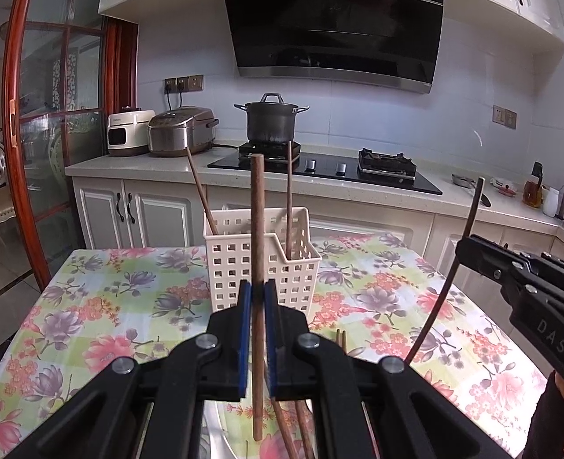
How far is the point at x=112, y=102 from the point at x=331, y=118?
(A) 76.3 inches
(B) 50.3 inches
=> B
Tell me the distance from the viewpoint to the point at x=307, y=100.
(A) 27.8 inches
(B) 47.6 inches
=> B
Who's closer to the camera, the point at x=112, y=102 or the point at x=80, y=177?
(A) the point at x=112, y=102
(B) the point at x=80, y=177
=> B
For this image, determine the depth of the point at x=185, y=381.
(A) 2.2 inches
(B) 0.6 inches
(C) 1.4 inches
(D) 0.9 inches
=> A
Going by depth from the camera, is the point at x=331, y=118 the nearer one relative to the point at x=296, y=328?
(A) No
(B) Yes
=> A
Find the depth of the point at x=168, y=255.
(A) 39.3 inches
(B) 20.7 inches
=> B
